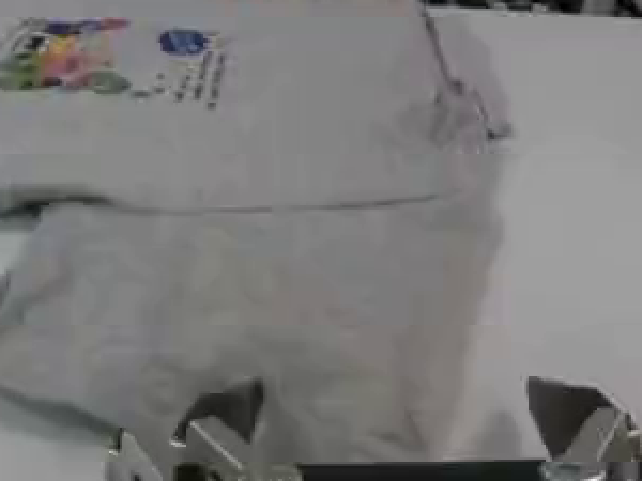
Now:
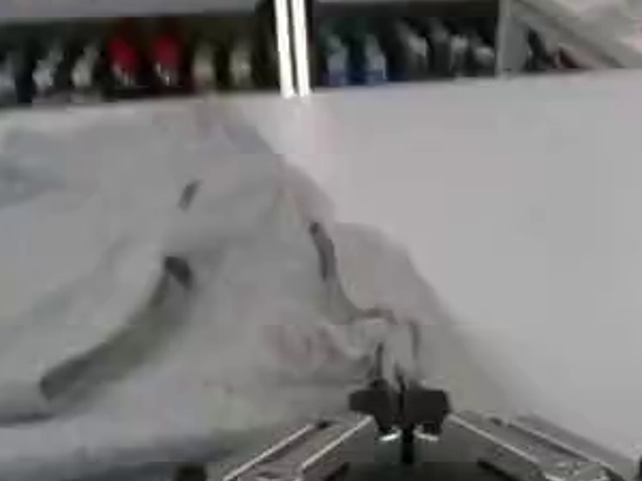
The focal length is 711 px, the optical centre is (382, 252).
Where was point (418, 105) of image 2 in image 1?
[531, 28]
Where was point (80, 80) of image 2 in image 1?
hidden
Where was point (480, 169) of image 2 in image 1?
[598, 84]
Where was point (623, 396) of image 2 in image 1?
out of view
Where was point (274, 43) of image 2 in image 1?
out of view
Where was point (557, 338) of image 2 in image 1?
out of view
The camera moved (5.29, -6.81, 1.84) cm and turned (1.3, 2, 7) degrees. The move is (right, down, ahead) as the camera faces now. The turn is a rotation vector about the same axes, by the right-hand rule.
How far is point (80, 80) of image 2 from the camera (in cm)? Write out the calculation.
Same point in image 1: hidden, so can't triangulate
Depth by eye ≈ 130.3 cm
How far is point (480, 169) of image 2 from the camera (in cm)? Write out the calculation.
Same point in image 1: (598, 84)
Lens distortion: small
Without the rotation = (598, 84) rotated by (-1.3, -2, -7) degrees = (549, 79)
Disparity in y = 79 − 169 = -90 px
Pixels from centre = 79 − 252 = -173 px
Depth = (focal length × move down − pixels from centre × move ahead) / disparity = (711 × (-6.81) − (-173) × 1.84) / (-90) = (-4841.91 − (-318.32)) / (-90) = -4523.59 / (-90) = 50.3 cm
